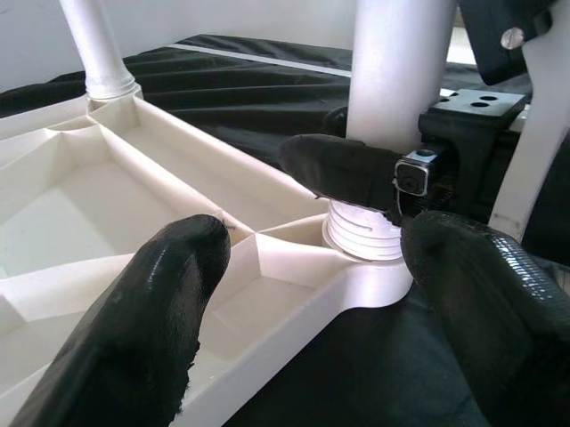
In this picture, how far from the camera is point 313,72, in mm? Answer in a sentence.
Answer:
The range from the camera to point 313,72 is 550mm.
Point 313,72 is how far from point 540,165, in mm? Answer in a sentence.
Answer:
The actual distance between point 540,165 and point 313,72 is close to 490mm.
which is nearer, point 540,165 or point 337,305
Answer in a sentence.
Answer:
Of point 540,165 and point 337,305, nearest the camera position is point 540,165.
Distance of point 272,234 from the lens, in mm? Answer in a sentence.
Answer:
The distance from the camera to point 272,234 is 213mm.
